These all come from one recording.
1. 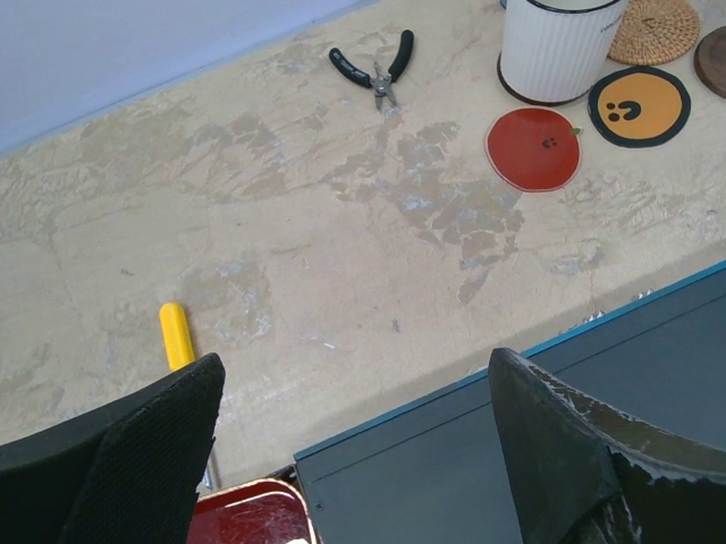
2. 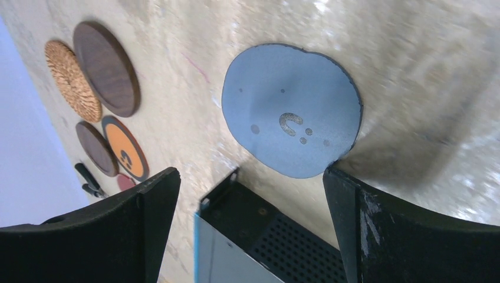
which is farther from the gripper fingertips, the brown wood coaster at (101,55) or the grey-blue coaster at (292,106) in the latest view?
the brown wood coaster
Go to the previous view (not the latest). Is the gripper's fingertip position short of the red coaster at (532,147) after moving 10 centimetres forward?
yes
